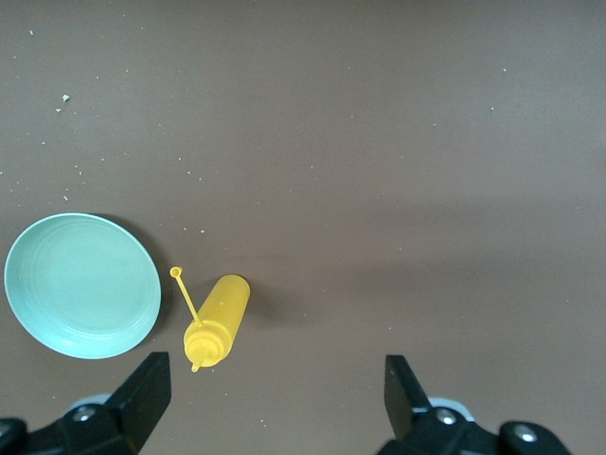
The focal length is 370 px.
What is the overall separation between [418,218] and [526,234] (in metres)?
0.148

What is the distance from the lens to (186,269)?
0.489 metres

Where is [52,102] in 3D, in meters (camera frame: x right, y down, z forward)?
(-0.309, -0.154, 0.444)

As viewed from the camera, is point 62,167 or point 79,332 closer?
point 62,167

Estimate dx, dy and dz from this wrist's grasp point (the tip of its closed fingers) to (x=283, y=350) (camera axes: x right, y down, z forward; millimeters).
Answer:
(-20, 110, 350)

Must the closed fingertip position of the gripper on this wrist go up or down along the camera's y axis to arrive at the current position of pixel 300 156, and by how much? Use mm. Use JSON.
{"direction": "up", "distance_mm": 150}

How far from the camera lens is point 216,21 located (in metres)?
0.426

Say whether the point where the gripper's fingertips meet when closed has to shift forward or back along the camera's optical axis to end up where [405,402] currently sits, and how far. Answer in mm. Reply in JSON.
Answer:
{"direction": "back", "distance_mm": 47}

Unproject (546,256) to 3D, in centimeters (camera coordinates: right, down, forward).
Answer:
(32.4, 3.7, 48.8)

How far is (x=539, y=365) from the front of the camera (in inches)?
20.57

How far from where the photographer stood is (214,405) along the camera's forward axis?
0.534m

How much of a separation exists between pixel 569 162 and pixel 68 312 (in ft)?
2.261

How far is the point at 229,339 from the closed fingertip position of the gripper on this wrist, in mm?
214

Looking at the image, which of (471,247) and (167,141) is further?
(471,247)

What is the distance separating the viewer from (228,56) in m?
0.434

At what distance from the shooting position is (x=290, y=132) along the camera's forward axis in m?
0.453

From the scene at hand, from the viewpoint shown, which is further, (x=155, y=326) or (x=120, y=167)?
(x=155, y=326)

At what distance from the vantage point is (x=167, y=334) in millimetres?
509

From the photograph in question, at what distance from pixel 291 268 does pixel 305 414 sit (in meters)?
0.227

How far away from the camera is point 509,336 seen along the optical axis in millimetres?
512

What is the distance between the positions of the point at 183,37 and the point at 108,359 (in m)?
0.443

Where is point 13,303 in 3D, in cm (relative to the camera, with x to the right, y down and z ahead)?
(-37.9, 9.7, 47.1)

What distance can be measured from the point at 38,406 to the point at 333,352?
44.0cm

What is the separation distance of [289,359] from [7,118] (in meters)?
0.475

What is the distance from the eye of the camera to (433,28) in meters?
0.429
